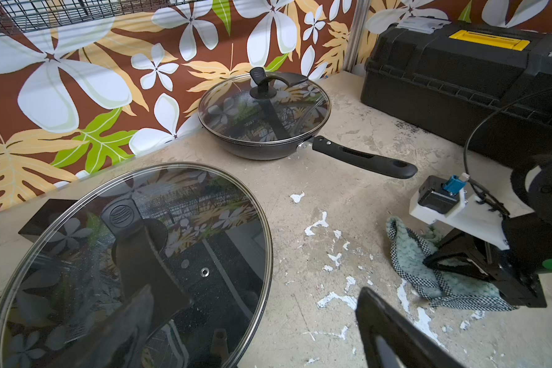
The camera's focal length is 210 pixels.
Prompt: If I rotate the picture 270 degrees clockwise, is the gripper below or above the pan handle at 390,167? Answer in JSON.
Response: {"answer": "below"}

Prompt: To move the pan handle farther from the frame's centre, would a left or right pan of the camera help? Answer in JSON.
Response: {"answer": "left"}

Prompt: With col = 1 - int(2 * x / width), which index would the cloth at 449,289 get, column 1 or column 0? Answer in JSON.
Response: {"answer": "column 0"}

